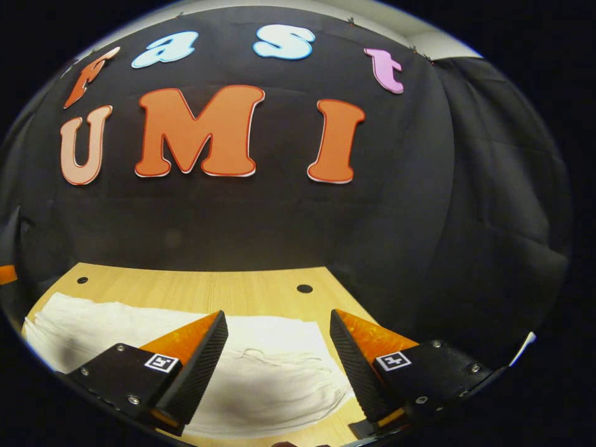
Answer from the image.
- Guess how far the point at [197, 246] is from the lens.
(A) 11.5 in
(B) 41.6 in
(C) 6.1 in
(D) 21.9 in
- D
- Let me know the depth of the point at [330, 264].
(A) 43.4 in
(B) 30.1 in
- B
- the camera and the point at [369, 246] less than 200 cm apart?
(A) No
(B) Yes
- B
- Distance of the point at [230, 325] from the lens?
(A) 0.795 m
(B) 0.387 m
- B
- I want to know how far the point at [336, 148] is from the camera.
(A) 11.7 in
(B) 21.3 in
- B
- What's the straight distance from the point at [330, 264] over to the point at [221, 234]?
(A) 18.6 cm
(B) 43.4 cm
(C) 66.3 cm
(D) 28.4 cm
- B
